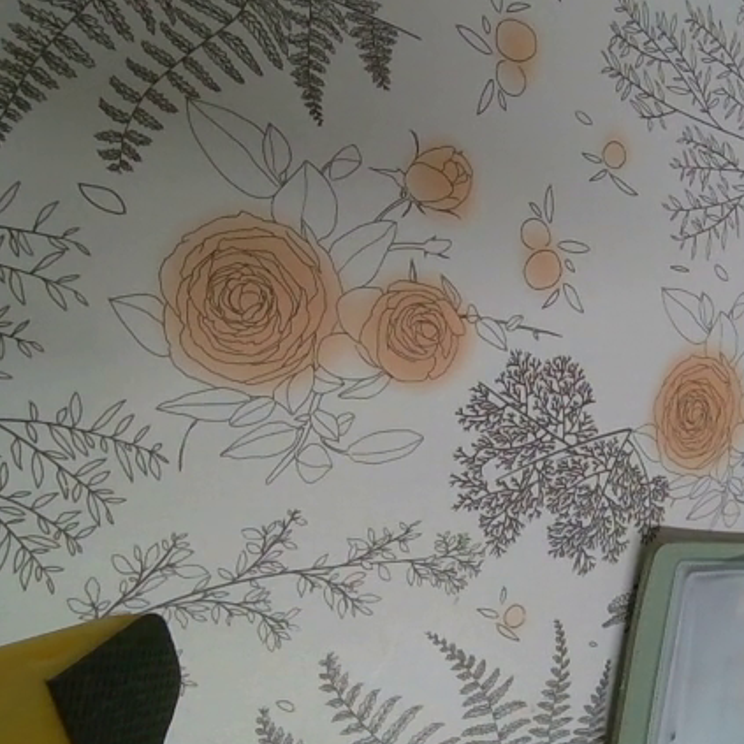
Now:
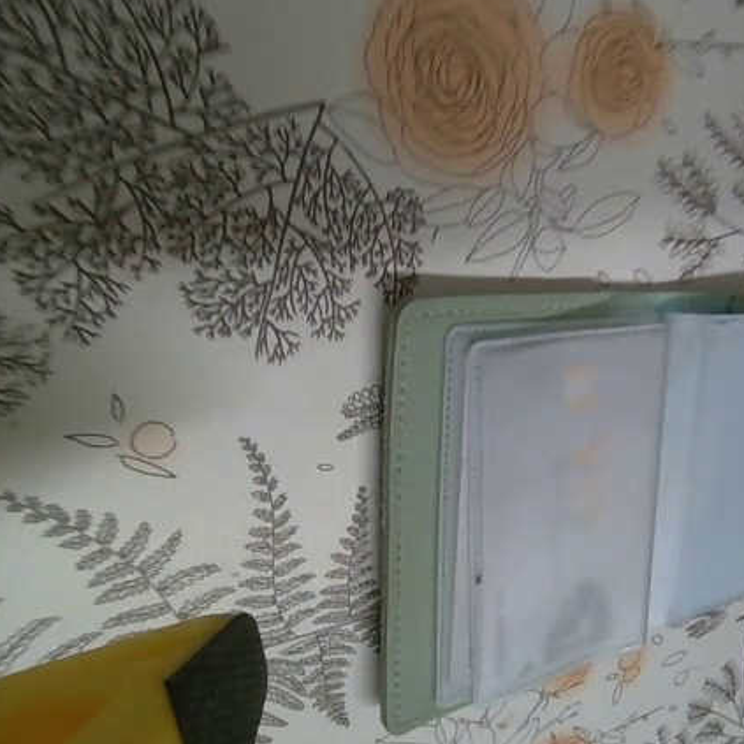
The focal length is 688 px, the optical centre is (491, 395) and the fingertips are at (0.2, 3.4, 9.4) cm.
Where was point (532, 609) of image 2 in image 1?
out of view
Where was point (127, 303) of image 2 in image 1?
[522, 534]
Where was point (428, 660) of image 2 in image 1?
out of view
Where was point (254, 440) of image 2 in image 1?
[561, 622]
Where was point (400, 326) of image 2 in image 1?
[655, 558]
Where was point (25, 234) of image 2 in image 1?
[489, 495]
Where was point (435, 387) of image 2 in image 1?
[665, 598]
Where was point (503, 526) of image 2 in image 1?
[691, 701]
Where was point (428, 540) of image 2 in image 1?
[645, 704]
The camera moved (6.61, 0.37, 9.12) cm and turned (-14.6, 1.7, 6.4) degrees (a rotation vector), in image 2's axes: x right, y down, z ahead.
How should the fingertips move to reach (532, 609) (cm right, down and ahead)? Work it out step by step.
In image 1: out of view, so can't triangulate
Depth by eye ≈ 17.3 cm
Right of the camera = (x − centre x) × depth / focal length = (532 − 491) × 17.3 / 688 = 1.0 cm
Down from the camera = (y − centre y) × depth / focal length = (609 − 395) × 17.3 / 688 = 5.4 cm
Offset = (right, down, depth) − fingertips = (1.0, 5.4, 17.3) − (0.2, 3.4, 9.4) = (0.8, 2.0, 7.9) cm
Between the fingers? no
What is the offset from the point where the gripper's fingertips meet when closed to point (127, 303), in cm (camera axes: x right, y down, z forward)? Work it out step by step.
In image 1: (522, 534)
Lens distortion: small
With the camera's turn undone = (522, 534) rotated by (14.6, -1.7, -6.4) degrees = (506, 354)
Shift in x = 506 − 127 = 379 px
Pixels from centre = 506 − 491 = 15 px
Depth = (focal length × move right − pixels from centre × move ahead) / shift = (688 × 6.61 − 15 × 9.12) / 379 = (4547.68 − 136.8) / 379 = 4410.88 / 379 = 11.6 cm
Right of the camera = (x − centre x) × depth / focal length = (127 − 491) × 11.6 / 688 = -6.1 cm
Down from the camera = (y − centre y) × depth / focal length = (303 − 395) × 11.6 / 688 = -1.6 cm
Offset = (right, down, depth) − fingertips = (-6.1, -1.6, 11.6) − (0.2, 3.4, 9.4) = (-6.3, -5.0, 2.2) cm
Between the fingers? no
